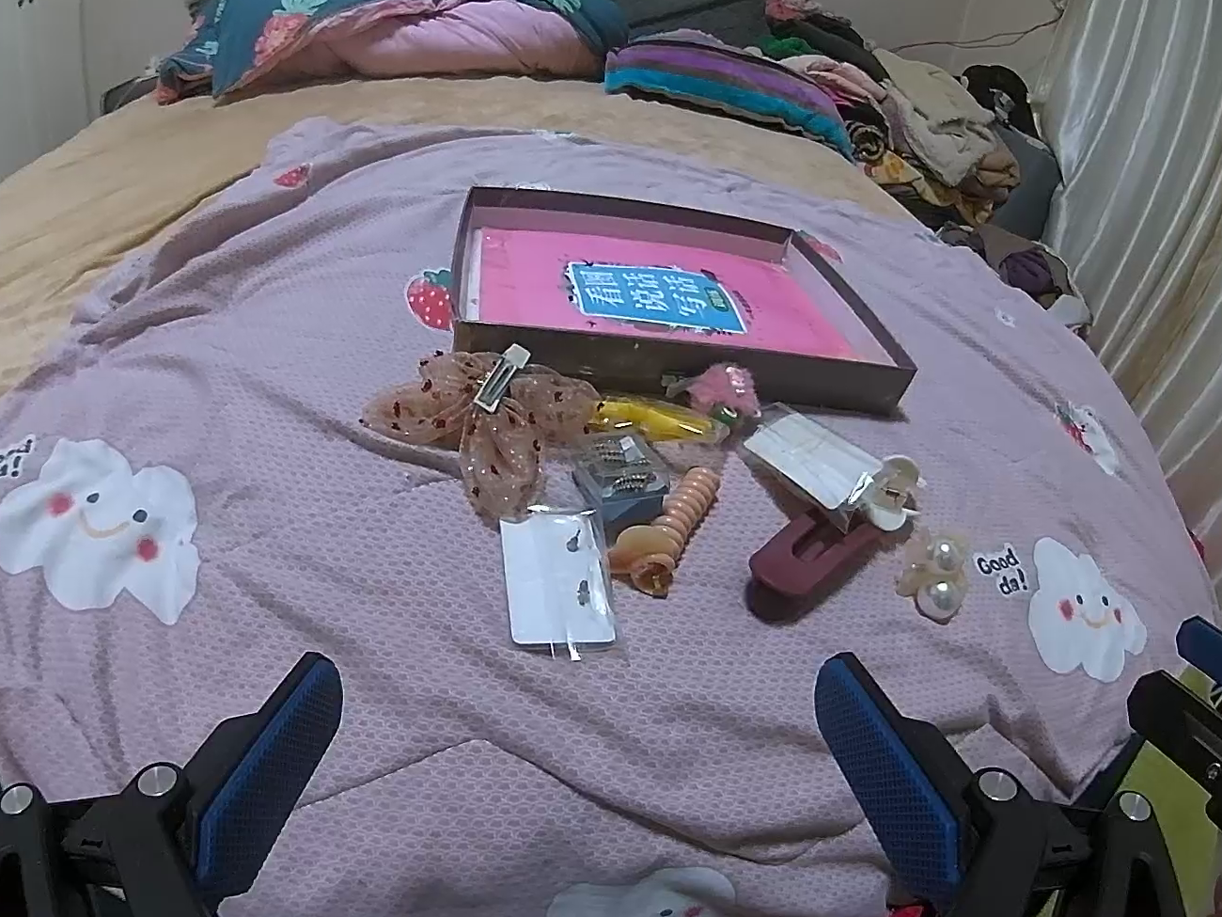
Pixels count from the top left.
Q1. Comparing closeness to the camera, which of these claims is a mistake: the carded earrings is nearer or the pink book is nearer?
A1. The pink book is nearer.

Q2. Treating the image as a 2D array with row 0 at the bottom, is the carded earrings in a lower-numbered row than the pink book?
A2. Yes.

